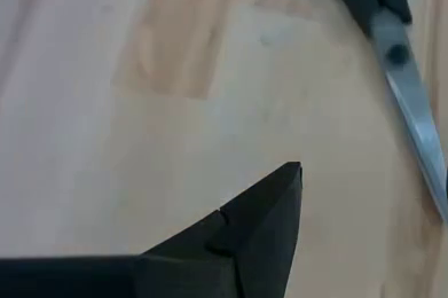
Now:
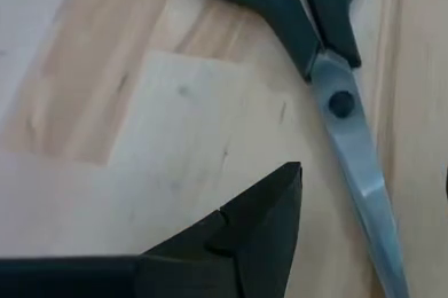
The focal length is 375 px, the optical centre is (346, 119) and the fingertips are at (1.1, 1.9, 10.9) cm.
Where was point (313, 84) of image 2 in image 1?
[372, 38]
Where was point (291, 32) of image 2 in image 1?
out of view
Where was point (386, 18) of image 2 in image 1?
out of view
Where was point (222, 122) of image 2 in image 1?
[299, 68]
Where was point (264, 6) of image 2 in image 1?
out of view
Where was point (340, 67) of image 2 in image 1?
[395, 24]
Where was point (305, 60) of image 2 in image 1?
[365, 18]
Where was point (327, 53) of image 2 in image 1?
[383, 12]
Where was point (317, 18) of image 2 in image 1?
out of view
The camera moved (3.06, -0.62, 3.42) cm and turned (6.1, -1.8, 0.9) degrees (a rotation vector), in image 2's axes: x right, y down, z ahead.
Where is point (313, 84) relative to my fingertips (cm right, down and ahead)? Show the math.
Match in image 1: (372, 38)
Lens distortion: small
Corrected for the turn = (372, 38) rotated by (-6.1, 1.8, -0.9) degrees = (382, 78)
Parallax in x = 382 - 313 = 69 px
Pixels from centre = 382 - 346 = 36 px
Depth = (focal length · move right - pixels from centre · move ahead) / parallax = (375 · 3.06 - 36 · 3.42) / 69 = (1147.5 - 123.12) / 69 = 1024.38 / 69 = 14.8 cm
Right of the camera = (x - centre x) · depth / focal length = (313 - 346) · 14.8 / 375 = -1.3 cm
Down from the camera = (y - centre y) · depth / focal length = (84 - 119) · 14.8 / 375 = -1.4 cm
From the fingertips = (right, down, depth) - fingertips = (-1.3, -1.4, 14.8) - (1.1, 1.9, 10.9) = (-2.4, -3.3, 3.9) cm
Between the fingers? no
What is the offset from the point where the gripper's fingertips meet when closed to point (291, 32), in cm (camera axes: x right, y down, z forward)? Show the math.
Match in image 1: out of view, so can't triangulate
Estimated depth ≈ 14.9 cm
Right of the camera = (x - centre x) · depth / focal length = (291 - 346) · 14.9 / 375 = -2.2 cm
Down from the camera = (y - centre y) · depth / focal length = (32 - 119) · 14.9 / 375 = -3.5 cm
From the fingertips = (right, down, depth) - fingertips = (-2.2, -3.5, 14.9) - (1.1, 1.9, 10.9) = (-3.3, -5.4, 4.0) cm
Between the fingers? no
